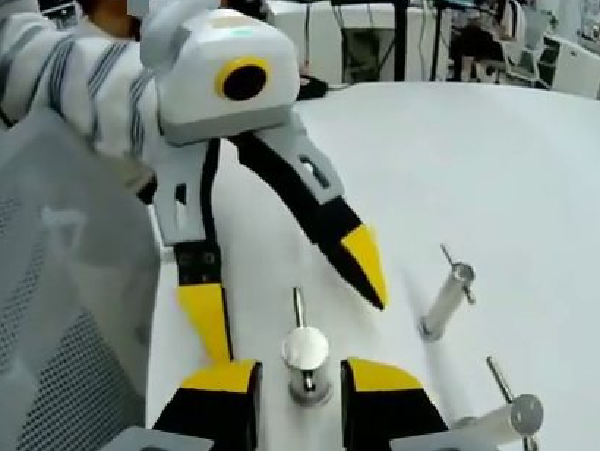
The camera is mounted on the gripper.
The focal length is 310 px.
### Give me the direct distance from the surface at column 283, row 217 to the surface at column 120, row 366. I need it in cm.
About 18.3 cm.

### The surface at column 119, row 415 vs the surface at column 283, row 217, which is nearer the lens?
The surface at column 119, row 415, by the look of it.

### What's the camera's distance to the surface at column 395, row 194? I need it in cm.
The depth is 28.1 cm.

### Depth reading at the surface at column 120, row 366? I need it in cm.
The surface at column 120, row 366 sits about 18.7 cm away.

